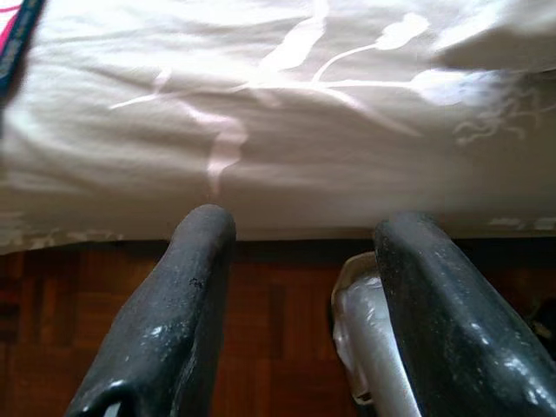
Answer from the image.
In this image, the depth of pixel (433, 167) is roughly 213 millimeters.
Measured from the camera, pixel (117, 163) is 232 millimeters away.
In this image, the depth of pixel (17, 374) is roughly 805 millimeters.
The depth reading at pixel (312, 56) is 214 millimeters.
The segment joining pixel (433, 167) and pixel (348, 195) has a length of 54 millimeters.
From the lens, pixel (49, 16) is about 250 millimeters away.
